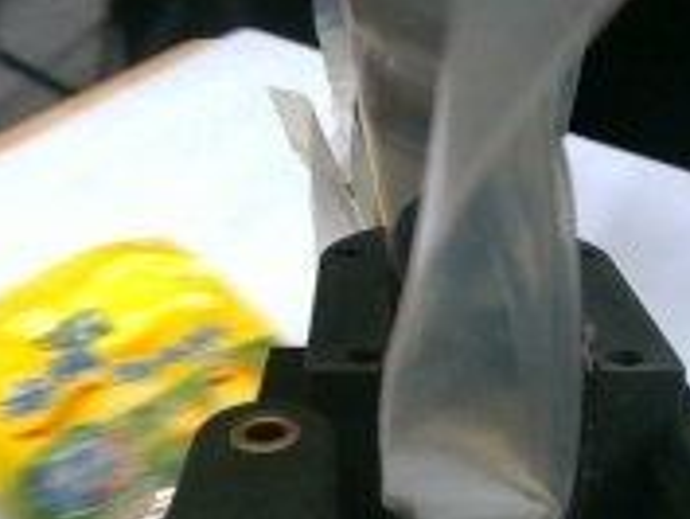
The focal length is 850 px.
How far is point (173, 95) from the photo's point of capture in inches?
24.39

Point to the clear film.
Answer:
(489, 290)

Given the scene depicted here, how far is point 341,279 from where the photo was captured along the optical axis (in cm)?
9.8

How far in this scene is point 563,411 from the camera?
7.6 cm

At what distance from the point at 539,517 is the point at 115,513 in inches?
10.74

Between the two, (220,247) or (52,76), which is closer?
(220,247)

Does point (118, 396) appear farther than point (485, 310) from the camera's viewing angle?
Yes

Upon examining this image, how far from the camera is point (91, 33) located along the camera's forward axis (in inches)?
83.23

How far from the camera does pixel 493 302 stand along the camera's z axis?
0.074 metres

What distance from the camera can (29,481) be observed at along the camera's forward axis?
0.333 meters

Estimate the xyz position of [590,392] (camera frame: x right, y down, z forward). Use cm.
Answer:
(2.3, 1.2, 7.7)

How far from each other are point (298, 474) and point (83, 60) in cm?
208.2

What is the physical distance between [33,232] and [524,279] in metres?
0.454

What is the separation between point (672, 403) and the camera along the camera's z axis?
77mm

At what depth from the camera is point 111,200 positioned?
0.512 m

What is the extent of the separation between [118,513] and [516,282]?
0.281 m

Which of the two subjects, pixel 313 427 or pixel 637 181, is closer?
pixel 313 427

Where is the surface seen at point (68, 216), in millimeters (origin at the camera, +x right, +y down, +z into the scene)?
(-160, -25, 498)
